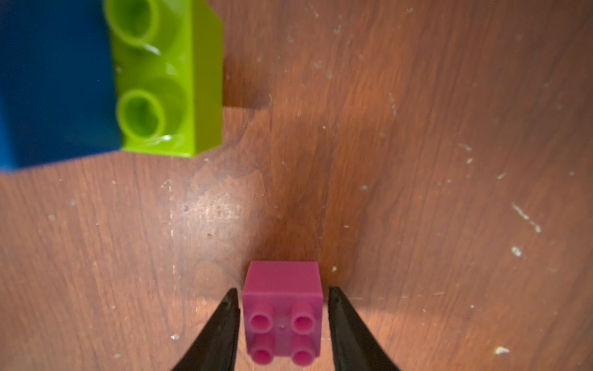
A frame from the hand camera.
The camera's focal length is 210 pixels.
How far left or right of the fingertips is the pink brick at <281, 317>? Report lengths in cm. Return JSON. Count right as positive.
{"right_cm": -0.2}
